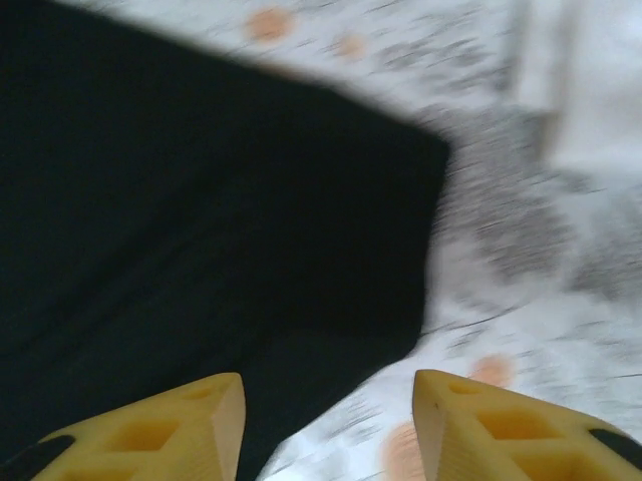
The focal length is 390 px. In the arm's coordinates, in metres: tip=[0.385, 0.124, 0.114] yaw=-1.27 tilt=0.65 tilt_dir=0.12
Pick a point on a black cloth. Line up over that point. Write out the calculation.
Black cloth: at (211, 215)
Where the gripper would land: (299, 354)
Offset right in the picture ≈ -0.042 m
Offset up in the picture ≈ 0.066 m
Picture right, in the arm's axes = (cos(yaw), sin(yaw)) = (cos(-1.27), sin(-1.27)) = (0.296, -0.955)
Picture up, in the arm's axes = (-sin(yaw), cos(yaw)) = (0.955, 0.296)
Move = offset right × picture right + offset up × picture up = -0.042 × (0.296, -0.955) + 0.066 × (0.955, 0.296) = (0.051, 0.060) m
Goal = tip + move = (0.385, 0.124) + (0.051, 0.060) = (0.436, 0.184) m
Length of the move = √(0.051² + 0.060²) = 0.079 m
Lined up before moving (within 0.02 m)? 0.079 ≥ 0.02, so no
